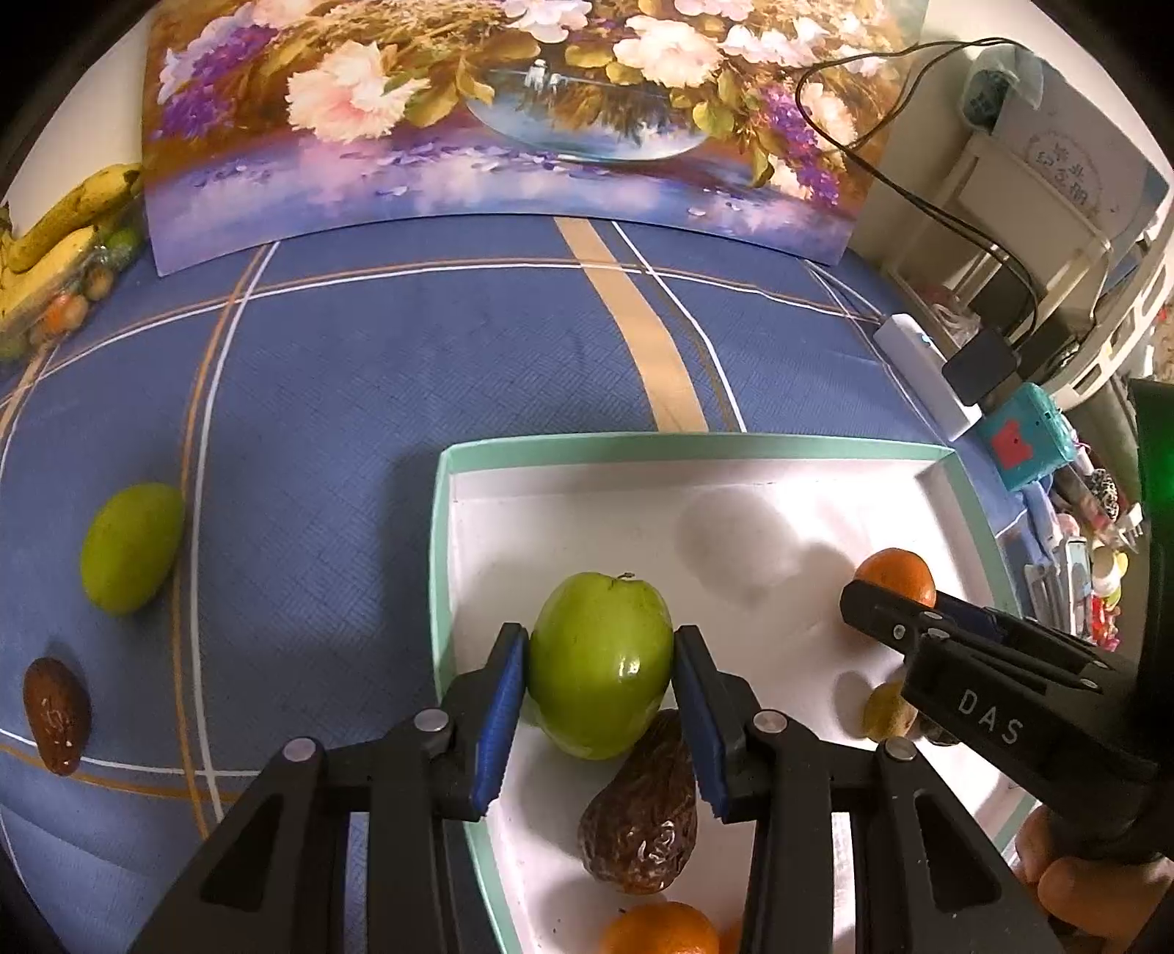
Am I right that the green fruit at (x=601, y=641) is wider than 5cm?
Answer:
no
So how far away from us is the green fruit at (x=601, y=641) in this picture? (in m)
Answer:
0.103m
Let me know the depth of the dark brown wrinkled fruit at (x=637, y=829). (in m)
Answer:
0.094m
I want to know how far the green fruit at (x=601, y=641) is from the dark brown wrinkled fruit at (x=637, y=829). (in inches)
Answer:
2.0in
